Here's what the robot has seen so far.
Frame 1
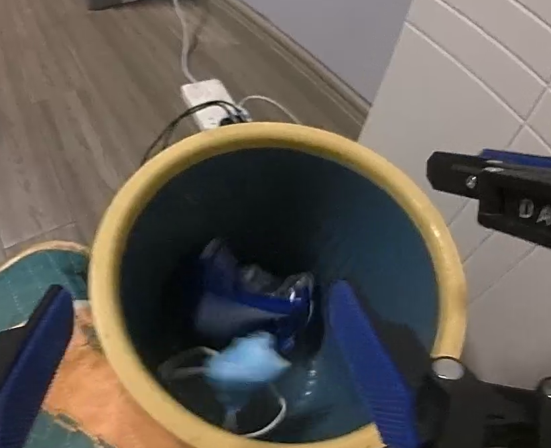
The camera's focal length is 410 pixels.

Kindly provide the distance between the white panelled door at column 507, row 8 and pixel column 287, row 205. About 27.9 centimeters.
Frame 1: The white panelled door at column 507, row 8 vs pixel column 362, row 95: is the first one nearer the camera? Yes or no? yes
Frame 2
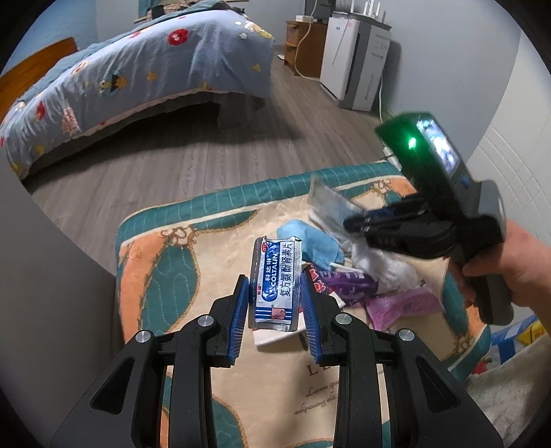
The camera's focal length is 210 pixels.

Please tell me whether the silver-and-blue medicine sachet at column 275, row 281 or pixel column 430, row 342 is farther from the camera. It would be pixel column 430, row 342.
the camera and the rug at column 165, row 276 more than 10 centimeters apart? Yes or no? yes
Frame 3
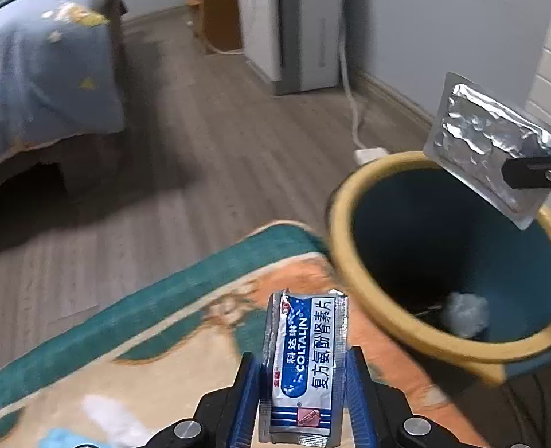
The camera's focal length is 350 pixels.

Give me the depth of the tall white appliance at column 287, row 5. Depth: 91.3 centimeters.
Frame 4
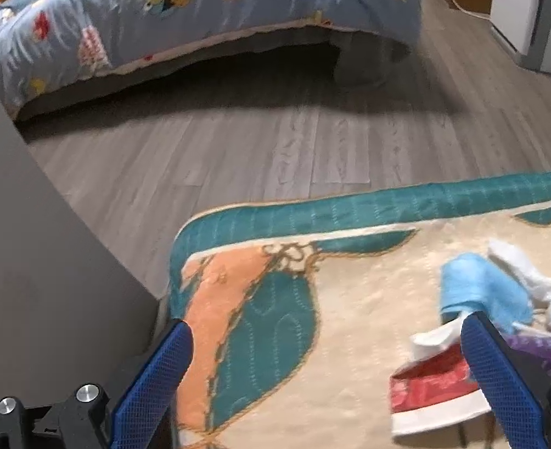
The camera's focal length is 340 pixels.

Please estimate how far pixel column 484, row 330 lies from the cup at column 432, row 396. I get 13.6 centimeters.
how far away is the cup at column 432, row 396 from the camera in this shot Looks like 18.8 centimeters.
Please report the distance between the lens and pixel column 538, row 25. Looks like 72.2 centimeters.
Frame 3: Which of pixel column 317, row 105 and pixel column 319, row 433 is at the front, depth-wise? Pretty sure it's pixel column 319, row 433.
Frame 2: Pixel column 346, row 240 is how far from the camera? I'd say 25.7 centimeters.
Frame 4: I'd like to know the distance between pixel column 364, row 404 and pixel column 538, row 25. roughly 123.2 centimeters
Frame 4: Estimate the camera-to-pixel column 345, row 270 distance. Estimated at 27.7 centimeters.
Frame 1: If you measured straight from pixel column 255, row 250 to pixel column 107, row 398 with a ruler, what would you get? roughly 24.1 centimeters
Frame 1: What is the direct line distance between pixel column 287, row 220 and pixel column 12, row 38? Around 84.4 centimeters, point to point.
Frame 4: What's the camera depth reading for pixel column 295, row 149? It's roughly 74.3 centimeters from the lens.
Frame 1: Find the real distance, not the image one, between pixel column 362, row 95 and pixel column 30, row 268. I get 61.2 centimeters.
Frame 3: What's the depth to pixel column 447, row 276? It's 46.3 centimeters away.
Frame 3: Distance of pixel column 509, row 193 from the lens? About 18.3 centimeters from the camera.
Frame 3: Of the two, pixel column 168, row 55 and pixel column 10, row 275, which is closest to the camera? Pretty sure it's pixel column 10, row 275.
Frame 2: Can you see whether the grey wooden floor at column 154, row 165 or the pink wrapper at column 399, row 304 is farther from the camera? The farther one is the grey wooden floor.
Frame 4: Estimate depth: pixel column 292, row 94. 88.2 centimeters, roughly.
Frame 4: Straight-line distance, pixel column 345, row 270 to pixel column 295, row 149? Somewhere around 51.0 centimeters.
